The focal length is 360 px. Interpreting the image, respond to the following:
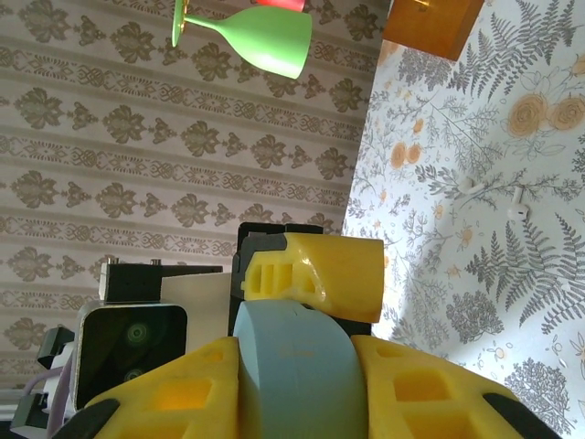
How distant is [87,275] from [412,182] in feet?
2.034

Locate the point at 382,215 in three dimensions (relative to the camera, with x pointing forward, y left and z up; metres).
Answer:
(0.566, -0.138, 0.006)

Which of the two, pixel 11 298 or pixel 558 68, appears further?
pixel 11 298

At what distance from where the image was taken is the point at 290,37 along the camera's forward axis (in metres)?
0.455

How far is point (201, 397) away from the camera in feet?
0.237

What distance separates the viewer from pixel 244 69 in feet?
2.218

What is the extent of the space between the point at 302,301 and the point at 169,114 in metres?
0.639

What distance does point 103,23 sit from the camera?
0.605 meters

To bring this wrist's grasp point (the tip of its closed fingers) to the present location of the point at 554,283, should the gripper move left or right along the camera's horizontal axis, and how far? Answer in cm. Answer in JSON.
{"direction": "right", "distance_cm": 21.0}

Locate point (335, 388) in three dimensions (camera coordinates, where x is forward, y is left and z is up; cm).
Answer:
(7.0, -0.8, -3.3)

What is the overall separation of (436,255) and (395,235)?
0.097 m

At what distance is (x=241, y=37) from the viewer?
456mm

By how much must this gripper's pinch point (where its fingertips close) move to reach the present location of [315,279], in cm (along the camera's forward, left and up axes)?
(1.0, -0.5, 1.8)

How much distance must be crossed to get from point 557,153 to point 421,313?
23.3 centimetres

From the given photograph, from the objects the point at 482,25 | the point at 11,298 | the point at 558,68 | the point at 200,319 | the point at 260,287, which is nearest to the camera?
the point at 260,287

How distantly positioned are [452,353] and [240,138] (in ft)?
1.707

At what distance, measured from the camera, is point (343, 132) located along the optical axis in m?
0.748

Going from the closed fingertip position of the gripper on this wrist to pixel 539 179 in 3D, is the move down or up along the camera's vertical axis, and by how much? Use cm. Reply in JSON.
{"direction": "up", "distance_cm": 7.1}

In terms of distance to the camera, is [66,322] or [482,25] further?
[66,322]

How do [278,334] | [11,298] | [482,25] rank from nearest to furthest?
1. [278,334]
2. [482,25]
3. [11,298]

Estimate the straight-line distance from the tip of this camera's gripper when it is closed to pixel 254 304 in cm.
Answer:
1.8

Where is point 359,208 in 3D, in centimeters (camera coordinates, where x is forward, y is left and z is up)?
(64.4, -11.6, 2.0)

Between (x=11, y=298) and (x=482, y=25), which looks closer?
(x=482, y=25)

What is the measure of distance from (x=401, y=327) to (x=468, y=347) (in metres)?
0.119

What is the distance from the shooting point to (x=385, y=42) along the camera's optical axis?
629 millimetres

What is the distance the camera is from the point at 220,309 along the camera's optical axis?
177 mm

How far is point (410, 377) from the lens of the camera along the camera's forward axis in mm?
71
